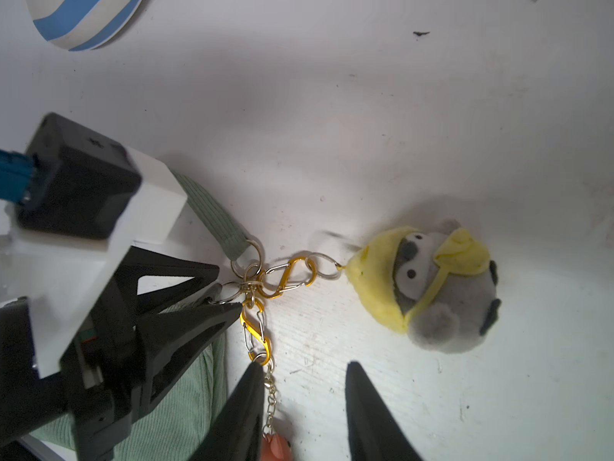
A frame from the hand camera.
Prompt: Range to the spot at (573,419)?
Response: 0.161 m.

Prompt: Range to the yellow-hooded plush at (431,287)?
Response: 0.132 m.

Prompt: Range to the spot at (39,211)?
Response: 0.077 m.

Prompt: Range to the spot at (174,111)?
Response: 0.239 m.

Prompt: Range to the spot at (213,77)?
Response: 0.226 m.

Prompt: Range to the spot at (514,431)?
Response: 0.169 m.

